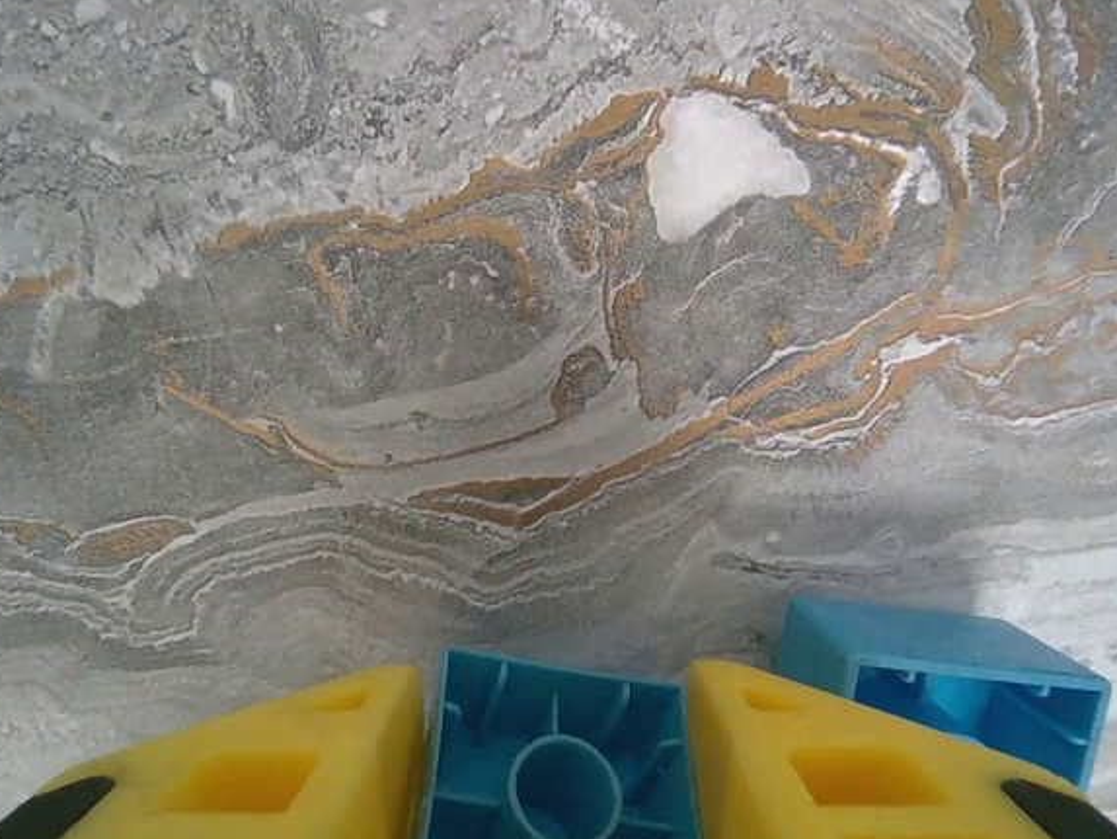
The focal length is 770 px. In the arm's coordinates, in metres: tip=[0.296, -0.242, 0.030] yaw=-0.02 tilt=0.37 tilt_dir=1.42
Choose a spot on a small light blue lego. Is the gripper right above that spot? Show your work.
Small light blue lego: at (556, 769)
Where the gripper would land: (552, 706)
Offset right in the picture ≈ 0.000 m
Offset up in the picture ≈ -0.001 m
Picture right, in the arm's axes = (cos(yaw), sin(yaw)) = (cos(-0.02), sin(-0.02)) = (1.000, -0.020)
Picture up, in the arm's axes = (-sin(yaw), cos(yaw)) = (0.020, 1.000)
Move = offset right × picture right + offset up × picture up = 0.000 × (1.000, -0.020) + (-0.001) × (0.020, 1.000) = (0.000, -0.001) m
Goal = tip + move = (0.296, -0.242) + (0.000, -0.001) = (0.296, -0.243) m
Distance to move = √(0.000² + (-0.001)²) = 0.001 m
Lined up (within 0.02 m)? 0.001 < 0.02, so yes
